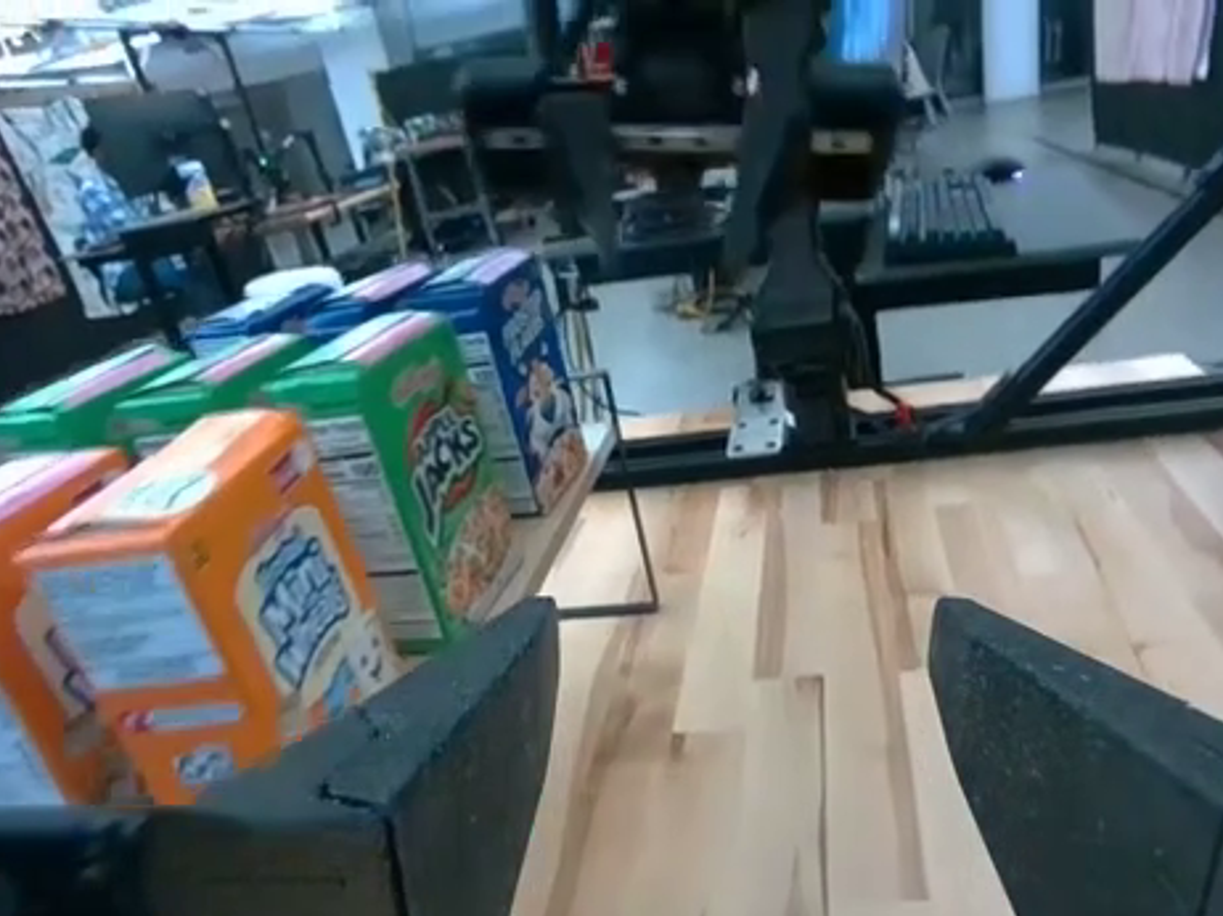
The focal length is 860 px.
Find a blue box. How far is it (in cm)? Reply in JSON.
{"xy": [483, 292], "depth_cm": 39.6}
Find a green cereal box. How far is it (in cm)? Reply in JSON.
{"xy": [377, 393], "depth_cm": 30.5}
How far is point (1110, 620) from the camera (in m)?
0.514
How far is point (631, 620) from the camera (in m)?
0.607
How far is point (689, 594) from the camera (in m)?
0.625
